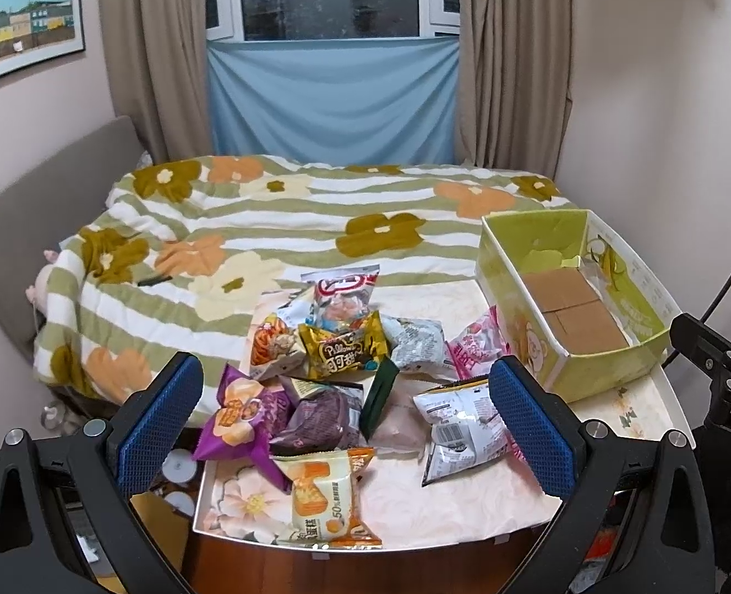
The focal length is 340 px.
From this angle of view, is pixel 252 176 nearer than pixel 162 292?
No

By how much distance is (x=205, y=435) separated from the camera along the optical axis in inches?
12.68

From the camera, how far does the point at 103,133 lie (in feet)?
3.419

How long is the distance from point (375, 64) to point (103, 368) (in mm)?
1634

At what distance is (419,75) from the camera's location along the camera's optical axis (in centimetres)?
136.8

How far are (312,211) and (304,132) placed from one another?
2.349ft

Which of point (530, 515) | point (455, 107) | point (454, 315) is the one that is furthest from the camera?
point (455, 107)

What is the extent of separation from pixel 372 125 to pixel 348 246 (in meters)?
0.905

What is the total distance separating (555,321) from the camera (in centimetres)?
52.0

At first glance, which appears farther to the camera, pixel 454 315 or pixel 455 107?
pixel 455 107

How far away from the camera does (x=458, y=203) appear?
3.695ft

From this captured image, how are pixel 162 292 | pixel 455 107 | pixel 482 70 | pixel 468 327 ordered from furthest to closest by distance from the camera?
pixel 455 107 > pixel 482 70 > pixel 162 292 > pixel 468 327

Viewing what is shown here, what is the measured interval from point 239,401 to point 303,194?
0.960 m

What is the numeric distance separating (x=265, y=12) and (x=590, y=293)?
1706mm

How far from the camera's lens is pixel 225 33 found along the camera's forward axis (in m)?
1.157

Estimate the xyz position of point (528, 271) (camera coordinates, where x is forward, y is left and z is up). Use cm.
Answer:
(60.4, -31.7, 4.3)

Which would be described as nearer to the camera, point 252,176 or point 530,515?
point 530,515

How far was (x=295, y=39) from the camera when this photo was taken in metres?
1.236

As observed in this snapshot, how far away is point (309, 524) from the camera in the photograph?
27.0 cm

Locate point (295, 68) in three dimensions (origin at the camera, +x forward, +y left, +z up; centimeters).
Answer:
(133.1, 32.6, 108.5)

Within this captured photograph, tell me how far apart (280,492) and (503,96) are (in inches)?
66.56

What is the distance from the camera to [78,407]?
2.805 ft

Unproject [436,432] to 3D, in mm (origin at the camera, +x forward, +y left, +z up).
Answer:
(346, -78, -150)
